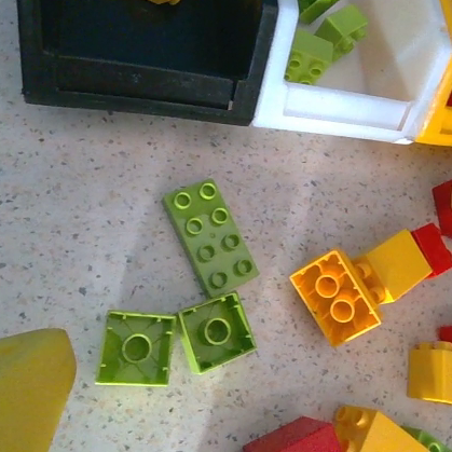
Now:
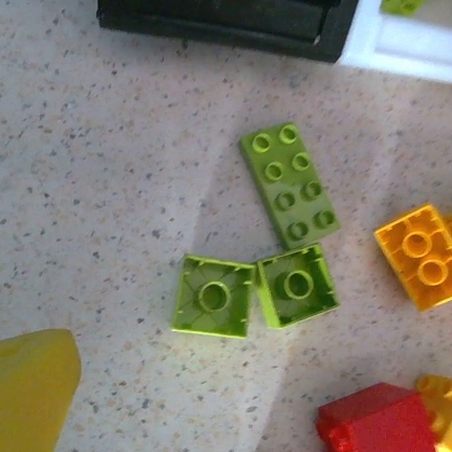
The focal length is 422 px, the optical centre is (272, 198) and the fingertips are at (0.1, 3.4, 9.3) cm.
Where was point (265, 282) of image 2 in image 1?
[185, 331]
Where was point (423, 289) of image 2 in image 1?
[337, 326]
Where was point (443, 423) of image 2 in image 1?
[355, 450]
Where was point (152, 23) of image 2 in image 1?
[75, 97]
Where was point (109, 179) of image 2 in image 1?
[36, 241]
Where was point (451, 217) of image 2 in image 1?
[357, 259]
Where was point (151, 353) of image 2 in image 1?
[77, 407]
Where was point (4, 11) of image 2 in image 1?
out of view
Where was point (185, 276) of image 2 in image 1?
[109, 331]
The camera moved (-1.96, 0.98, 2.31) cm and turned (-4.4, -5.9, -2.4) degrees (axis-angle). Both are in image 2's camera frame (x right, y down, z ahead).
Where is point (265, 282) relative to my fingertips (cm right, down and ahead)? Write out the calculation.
Match in image 1: (185, 331)
Lens distortion: small
With the camera's turn undone = (185, 331) rotated by (4.4, 5.9, 2.4) degrees = (226, 292)
Shift in x = 226 - 265 = -39 px
Pixels from centre = 226 - 272 = -46 px
Depth = (focal length · move right - pixels from centre · move ahead) / shift = (422 · (-1.96) - (-46) · 2.31) / (-39) = (-827.12 - (-106.26)) / (-39) = -720.86 / (-39) = 18.5 cm
Right of the camera = (x - centre x) · depth / focal length = (265 - 272) · 18.5 / 422 = -0.3 cm
Down from the camera = (y - centre y) · depth / focal length = (282 - 198) · 18.5 / 422 = 3.7 cm
From the fingertips = (right, down, depth) - fingertips = (-0.3, 3.7, 18.5) - (0.1, 3.4, 9.3) = (-0.4, 0.3, 9.2) cm
If I closed now, would that point be between the fingertips? no
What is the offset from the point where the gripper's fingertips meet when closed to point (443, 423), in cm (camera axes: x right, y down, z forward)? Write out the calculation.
Match in image 1: (355, 450)
Lens distortion: small
With the camera's turn undone = (355, 450) rotated by (4.4, 5.9, 2.4) degrees = (387, 417)
Shift in x = 387 - 443 = -56 px
Pixels from centre = 387 - 272 = 115 px
Depth = (focal length · move right - pixels from centre · move ahead) / shift = (422 · (-1.96) - 115 · 2.31) / (-56) = (-827.12 - 265.65) / (-56) = -1092.77 / (-56) = 19.5 cm
Right of the camera = (x - centre x) · depth / focal length = (443 - 272) · 19.5 / 422 = 7.9 cm
Down from the camera = (y - centre y) · depth / focal length = (423 - 198) · 19.5 / 422 = 10.4 cm
From the fingertips = (right, down, depth) - fingertips = (7.9, 10.4, 19.5) - (0.1, 3.4, 9.3) = (7.8, 7.0, 10.2) cm
If I closed now, would that point be between the fingertips? no
